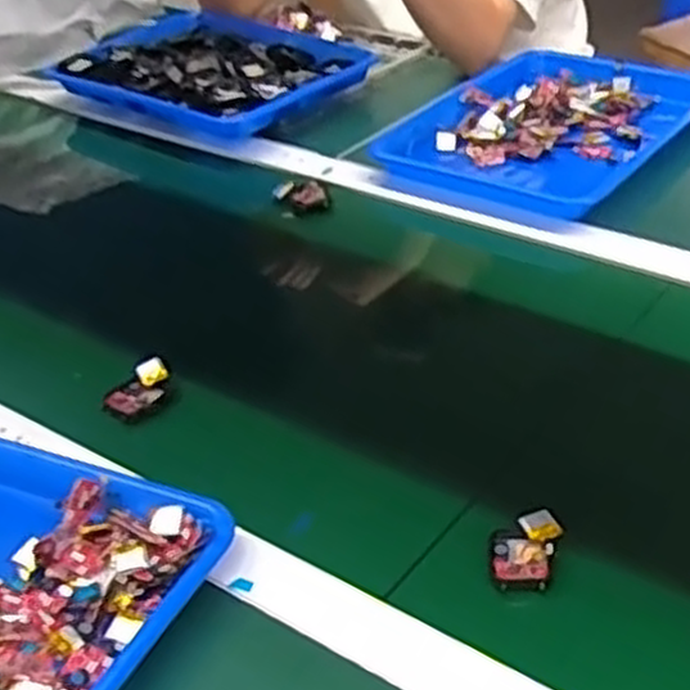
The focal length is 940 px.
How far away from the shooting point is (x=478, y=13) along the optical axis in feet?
3.540

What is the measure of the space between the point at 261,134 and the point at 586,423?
45.1cm

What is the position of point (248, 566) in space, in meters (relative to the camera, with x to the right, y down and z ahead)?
(-0.056, 0.131, 0.552)

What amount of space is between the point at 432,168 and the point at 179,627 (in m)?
0.571

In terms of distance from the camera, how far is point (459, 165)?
943mm

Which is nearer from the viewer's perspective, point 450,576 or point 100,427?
point 450,576

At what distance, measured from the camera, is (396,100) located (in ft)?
3.641

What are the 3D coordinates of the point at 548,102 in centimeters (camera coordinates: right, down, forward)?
(20.4, -23.4, 96.7)

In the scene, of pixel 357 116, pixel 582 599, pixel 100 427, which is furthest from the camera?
pixel 357 116

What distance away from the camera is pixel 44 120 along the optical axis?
128.8 centimetres

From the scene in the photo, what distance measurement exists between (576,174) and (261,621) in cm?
55.9

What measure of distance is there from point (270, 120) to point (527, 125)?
261 mm

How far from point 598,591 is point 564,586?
0.77 inches

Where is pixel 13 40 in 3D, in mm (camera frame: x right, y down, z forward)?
(-384, -348, 1242)

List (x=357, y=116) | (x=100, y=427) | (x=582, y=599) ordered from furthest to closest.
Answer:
(x=357, y=116), (x=100, y=427), (x=582, y=599)

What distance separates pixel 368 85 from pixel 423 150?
0.172 m

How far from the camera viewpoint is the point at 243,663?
0.487 meters

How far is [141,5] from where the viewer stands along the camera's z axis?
128.5 cm

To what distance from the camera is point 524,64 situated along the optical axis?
105.8cm

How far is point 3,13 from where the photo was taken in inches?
48.15

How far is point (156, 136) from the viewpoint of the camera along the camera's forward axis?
3.562ft
